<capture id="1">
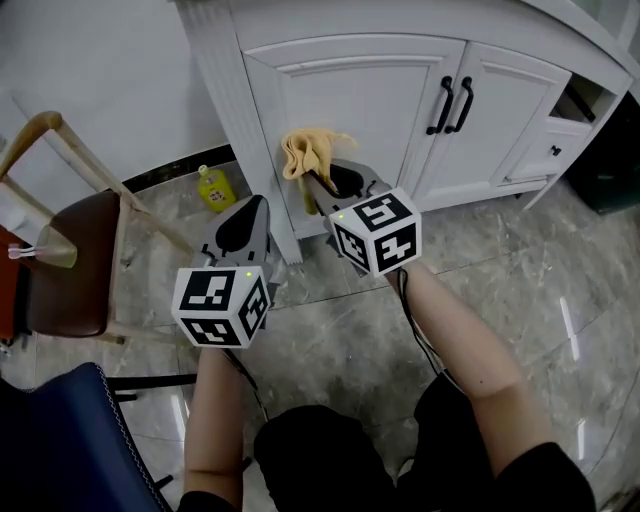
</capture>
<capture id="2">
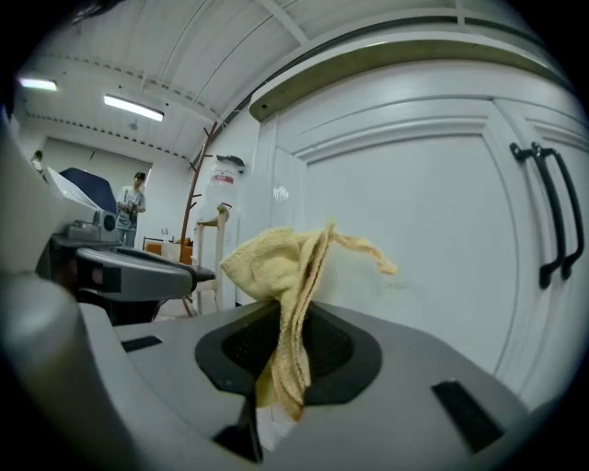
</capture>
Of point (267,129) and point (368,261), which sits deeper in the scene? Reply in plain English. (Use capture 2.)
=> When point (267,129) and point (368,261) are compared by camera distance, the farther is point (267,129).
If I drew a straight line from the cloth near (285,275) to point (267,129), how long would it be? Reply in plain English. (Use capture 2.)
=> The cloth near (285,275) and point (267,129) sit about 9.6 in from each other.
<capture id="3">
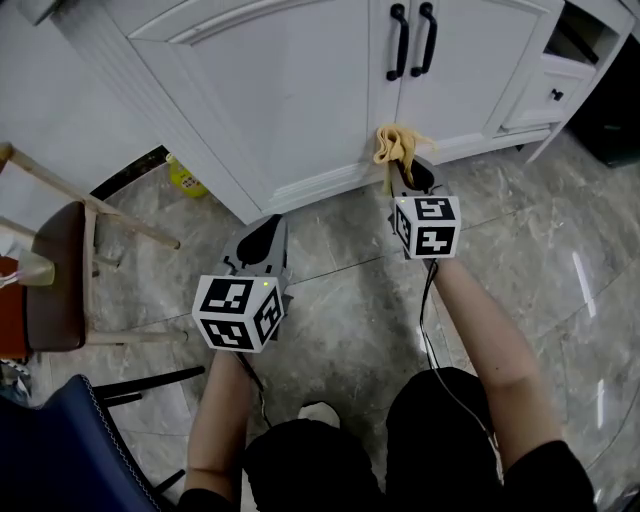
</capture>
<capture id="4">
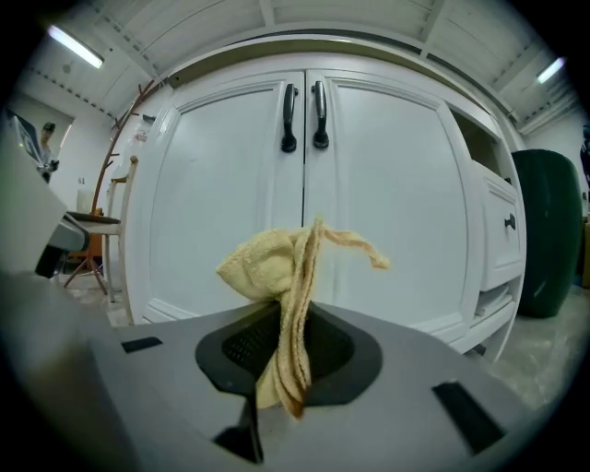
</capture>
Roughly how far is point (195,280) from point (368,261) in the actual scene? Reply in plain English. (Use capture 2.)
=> Measured point to point, point (195,280) and point (368,261) are 6.0 in apart.
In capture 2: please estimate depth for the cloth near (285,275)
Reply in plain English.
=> Seen from the camera, the cloth near (285,275) lies at a depth of 3.8 in.
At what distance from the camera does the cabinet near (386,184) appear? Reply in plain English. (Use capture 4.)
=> The distance between the lens and the cabinet near (386,184) is 5.5 in.
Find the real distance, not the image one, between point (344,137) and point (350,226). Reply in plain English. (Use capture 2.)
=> Point (350,226) lies at a distance from point (344,137) of about 3.8 in.
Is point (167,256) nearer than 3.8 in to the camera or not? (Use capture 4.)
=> no
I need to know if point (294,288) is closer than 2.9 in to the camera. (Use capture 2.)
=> no
